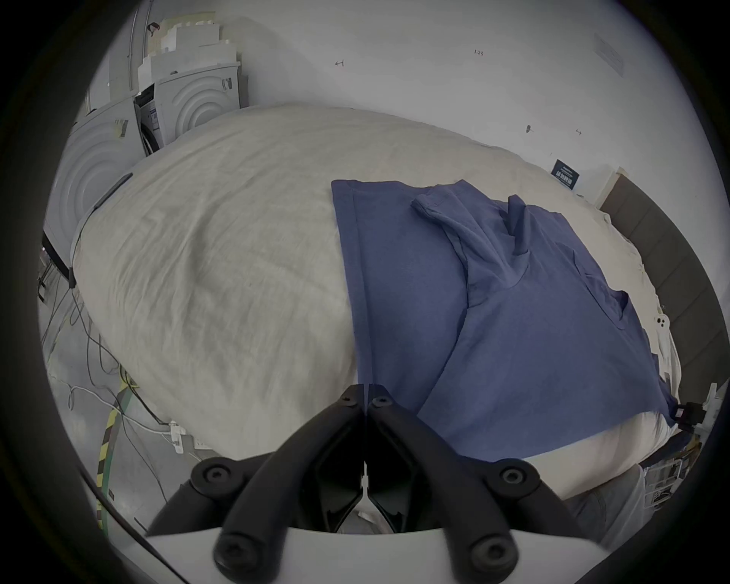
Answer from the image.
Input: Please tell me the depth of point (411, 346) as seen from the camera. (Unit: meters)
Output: Estimated at 0.145 m.
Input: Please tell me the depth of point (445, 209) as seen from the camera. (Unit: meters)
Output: Estimated at 0.217 m.
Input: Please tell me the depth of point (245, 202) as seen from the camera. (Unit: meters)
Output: Estimated at 0.225 m.
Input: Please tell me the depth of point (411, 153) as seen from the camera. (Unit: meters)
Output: Estimated at 0.374 m.
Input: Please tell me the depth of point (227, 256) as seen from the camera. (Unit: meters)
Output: Estimated at 0.174 m.
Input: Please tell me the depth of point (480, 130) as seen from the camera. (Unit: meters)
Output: Estimated at 0.760 m.
